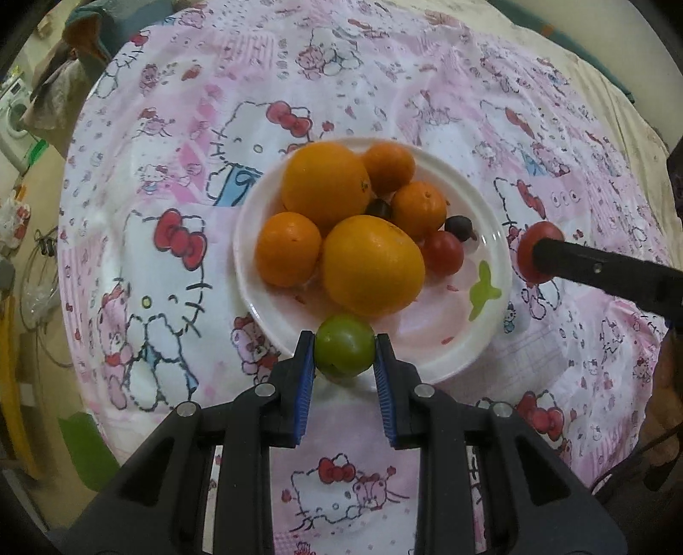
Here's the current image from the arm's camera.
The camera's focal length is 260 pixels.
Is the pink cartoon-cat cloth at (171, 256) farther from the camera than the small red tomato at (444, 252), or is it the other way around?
The small red tomato, I'd say.
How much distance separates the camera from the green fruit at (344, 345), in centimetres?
Maybe 10.7 cm.
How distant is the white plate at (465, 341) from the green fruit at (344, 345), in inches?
It comes to 3.5 in.
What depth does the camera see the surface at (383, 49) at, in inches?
Roughly 11.6 in from the viewpoint.
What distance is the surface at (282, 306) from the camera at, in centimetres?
Looks like 15.2 cm.
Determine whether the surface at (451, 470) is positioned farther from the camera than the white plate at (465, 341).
no
